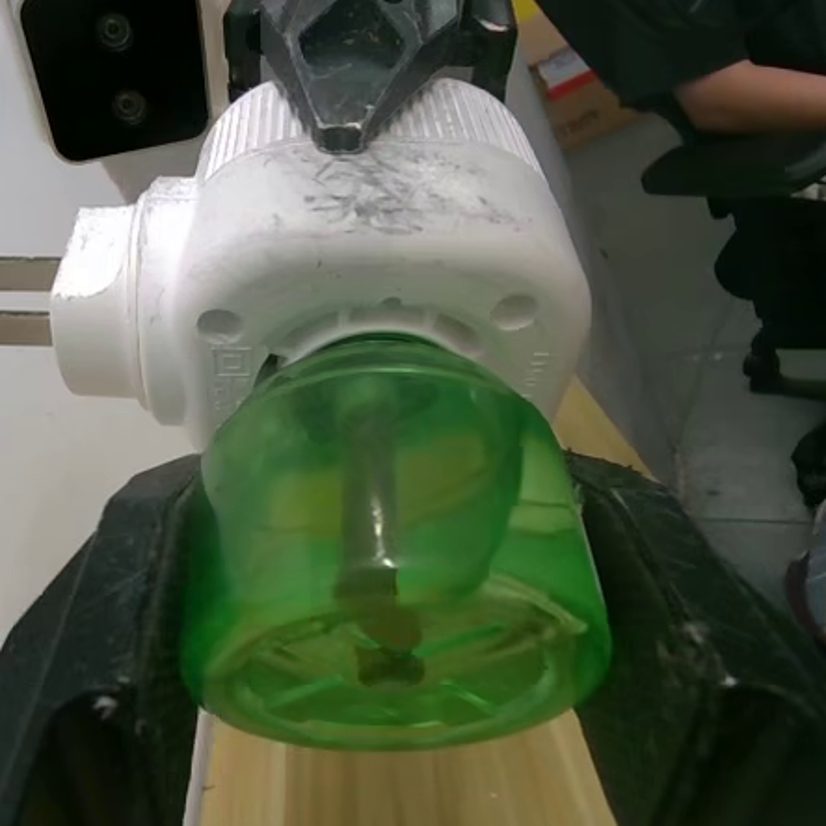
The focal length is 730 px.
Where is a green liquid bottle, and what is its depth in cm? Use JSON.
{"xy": [395, 592], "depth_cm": 6.2}
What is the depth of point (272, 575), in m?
0.065
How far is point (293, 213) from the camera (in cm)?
8.0
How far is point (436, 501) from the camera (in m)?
0.065
